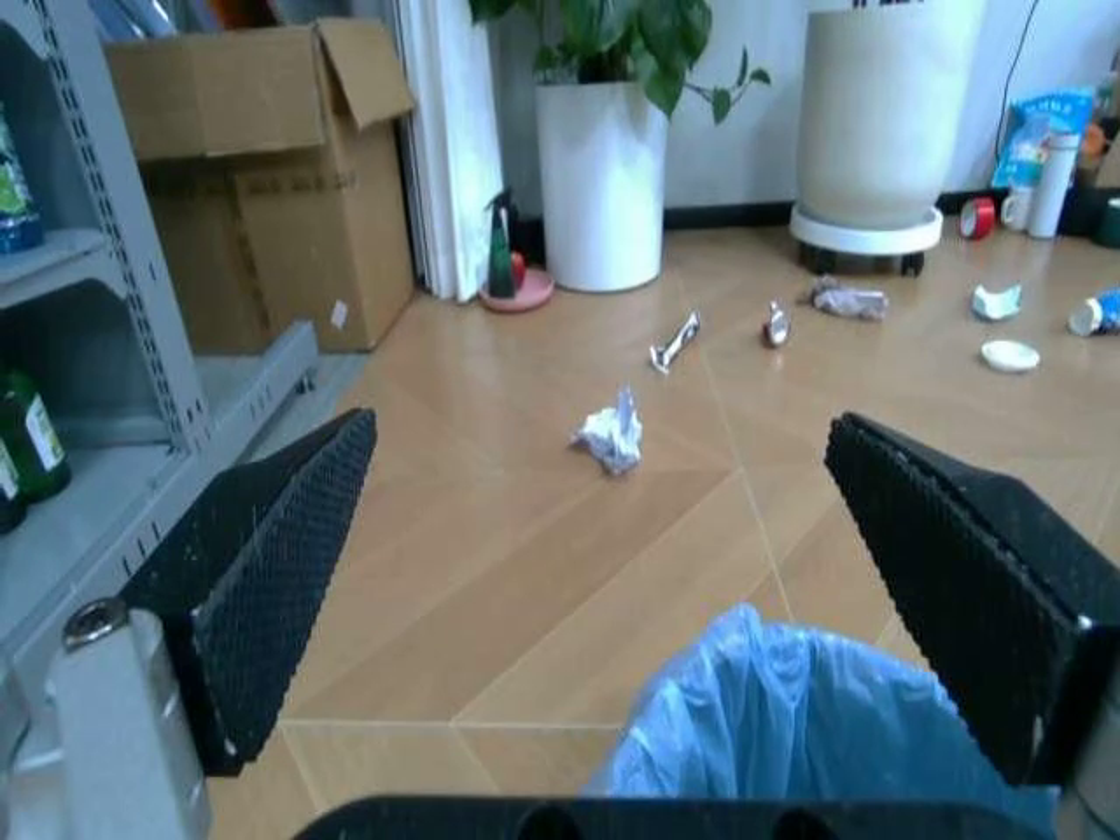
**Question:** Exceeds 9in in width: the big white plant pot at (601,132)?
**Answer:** yes

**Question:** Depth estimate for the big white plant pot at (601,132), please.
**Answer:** about 1.388m

